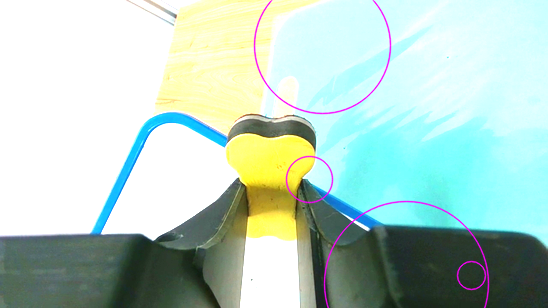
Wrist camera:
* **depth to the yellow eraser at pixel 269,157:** 0.115 m
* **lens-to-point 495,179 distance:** 0.182 m
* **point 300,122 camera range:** 0.119 m
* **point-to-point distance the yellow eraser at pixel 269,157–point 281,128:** 0.013 m
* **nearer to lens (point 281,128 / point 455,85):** Point 281,128
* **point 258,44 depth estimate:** 0.377 m
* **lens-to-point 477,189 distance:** 0.188 m
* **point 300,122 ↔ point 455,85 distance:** 0.161 m
